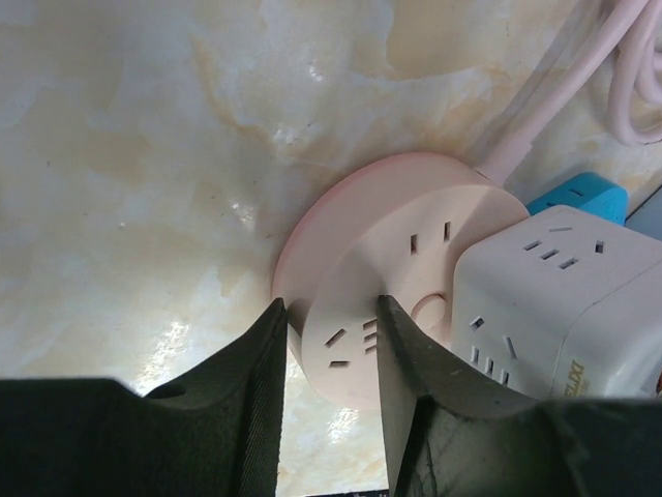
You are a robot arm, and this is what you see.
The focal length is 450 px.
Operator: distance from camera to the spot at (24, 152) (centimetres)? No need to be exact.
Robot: 11 cm
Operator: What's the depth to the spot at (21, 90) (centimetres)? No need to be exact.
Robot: 10 cm
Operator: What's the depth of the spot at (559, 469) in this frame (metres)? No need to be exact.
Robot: 0.04 m
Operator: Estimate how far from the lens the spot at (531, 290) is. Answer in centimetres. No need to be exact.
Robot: 13 cm
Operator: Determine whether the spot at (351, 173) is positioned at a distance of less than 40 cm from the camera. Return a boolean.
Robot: true
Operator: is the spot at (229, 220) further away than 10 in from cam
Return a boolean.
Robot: false
